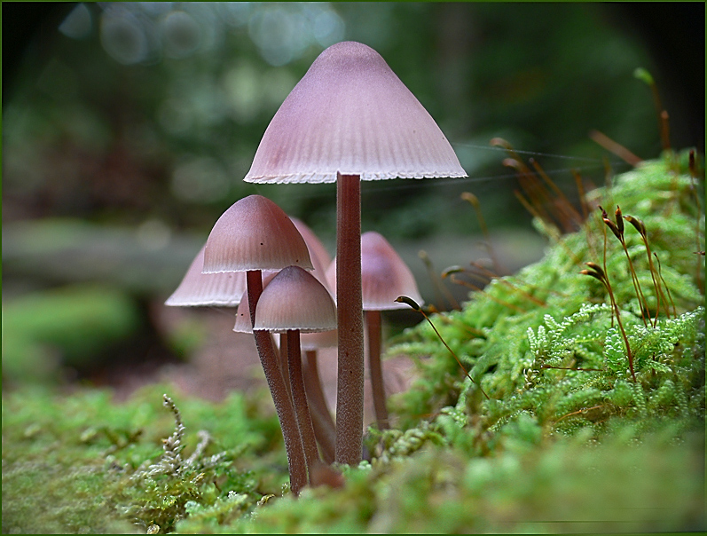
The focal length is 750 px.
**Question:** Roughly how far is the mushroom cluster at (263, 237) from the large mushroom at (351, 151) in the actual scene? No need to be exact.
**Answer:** 2 centimeters

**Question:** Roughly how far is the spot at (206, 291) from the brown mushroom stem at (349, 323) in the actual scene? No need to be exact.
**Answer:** 3 centimeters

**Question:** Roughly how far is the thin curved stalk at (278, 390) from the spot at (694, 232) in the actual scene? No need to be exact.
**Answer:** 10 centimeters

